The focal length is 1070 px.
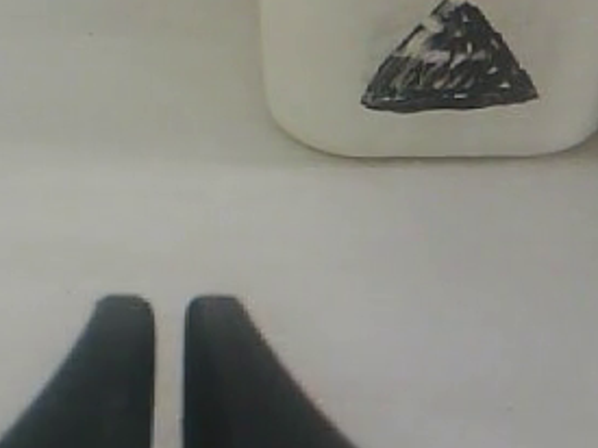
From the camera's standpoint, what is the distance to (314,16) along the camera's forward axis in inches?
17.52

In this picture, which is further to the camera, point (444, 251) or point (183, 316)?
point (444, 251)

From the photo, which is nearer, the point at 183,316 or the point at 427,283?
the point at 183,316

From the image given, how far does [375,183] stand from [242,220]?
64 millimetres

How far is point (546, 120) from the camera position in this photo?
483mm

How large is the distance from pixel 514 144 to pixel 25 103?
23.9 cm

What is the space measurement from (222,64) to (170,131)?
73mm

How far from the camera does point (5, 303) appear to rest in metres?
0.409

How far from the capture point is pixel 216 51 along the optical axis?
1.899ft

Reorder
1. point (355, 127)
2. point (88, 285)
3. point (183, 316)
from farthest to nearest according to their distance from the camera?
point (355, 127) > point (88, 285) > point (183, 316)

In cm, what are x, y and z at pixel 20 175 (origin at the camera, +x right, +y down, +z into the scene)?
(-12.7, -2.2, 47.9)

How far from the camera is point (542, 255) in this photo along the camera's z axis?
0.442 metres

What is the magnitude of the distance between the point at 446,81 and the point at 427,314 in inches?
4.20

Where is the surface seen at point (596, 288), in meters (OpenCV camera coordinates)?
(0.112, 0.023, 0.427)

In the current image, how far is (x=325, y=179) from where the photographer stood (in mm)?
482

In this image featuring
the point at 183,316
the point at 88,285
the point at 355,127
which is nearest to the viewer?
the point at 183,316

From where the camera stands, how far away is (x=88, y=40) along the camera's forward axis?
23.09 inches

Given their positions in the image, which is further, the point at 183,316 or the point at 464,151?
the point at 464,151

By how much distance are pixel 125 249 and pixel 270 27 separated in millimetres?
120

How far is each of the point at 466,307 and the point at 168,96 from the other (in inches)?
7.88

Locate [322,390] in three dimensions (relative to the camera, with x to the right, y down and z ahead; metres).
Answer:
(0.008, 0.057, 0.379)

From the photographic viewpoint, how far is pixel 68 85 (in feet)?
1.790

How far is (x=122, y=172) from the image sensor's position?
0.481m
